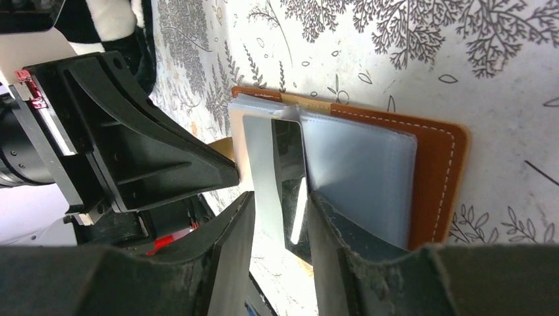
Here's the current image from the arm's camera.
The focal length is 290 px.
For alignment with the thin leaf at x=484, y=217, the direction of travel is right.
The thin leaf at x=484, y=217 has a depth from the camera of 3.6 inches.
